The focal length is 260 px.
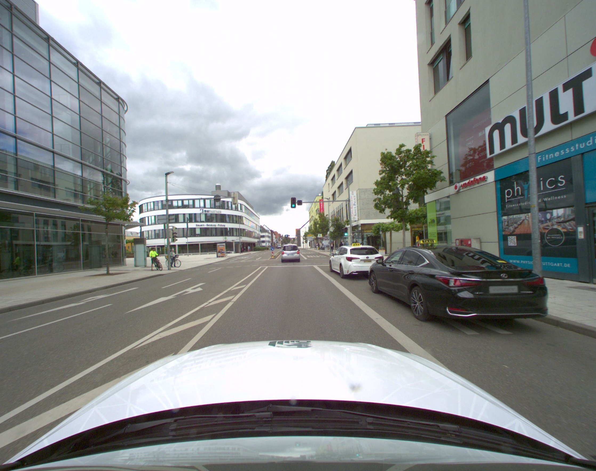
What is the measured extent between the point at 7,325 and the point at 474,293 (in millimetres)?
9880

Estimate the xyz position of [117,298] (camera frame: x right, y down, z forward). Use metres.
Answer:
(-6.16, 2.11, 8.49)

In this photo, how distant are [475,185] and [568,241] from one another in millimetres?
4466

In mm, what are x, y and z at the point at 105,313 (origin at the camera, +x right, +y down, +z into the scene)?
(-4864, 1941, 6264)

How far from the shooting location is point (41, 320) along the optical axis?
5984 millimetres

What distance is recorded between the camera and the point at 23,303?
8013 mm

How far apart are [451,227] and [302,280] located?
8.60 meters

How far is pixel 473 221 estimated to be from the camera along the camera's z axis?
40.5 ft

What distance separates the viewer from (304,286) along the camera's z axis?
9380 mm

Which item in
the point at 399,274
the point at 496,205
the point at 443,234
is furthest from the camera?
the point at 443,234

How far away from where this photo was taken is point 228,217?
7520 cm

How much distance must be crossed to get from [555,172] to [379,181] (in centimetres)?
731

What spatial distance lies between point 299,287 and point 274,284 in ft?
4.04

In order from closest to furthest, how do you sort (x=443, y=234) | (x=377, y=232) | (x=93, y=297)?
1. (x=93, y=297)
2. (x=443, y=234)
3. (x=377, y=232)

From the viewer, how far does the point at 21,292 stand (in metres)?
10.2

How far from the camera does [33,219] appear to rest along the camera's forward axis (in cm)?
1590

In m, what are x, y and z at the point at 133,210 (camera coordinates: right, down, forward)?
(-12.10, -1.80, 18.52)

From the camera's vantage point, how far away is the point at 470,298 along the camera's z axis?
4.29 meters

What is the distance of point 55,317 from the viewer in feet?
19.8

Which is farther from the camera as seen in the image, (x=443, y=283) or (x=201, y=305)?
(x=201, y=305)

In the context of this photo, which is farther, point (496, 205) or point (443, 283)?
point (496, 205)

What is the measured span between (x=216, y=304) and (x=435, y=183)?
46.3 feet

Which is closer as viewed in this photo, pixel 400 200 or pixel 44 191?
pixel 400 200
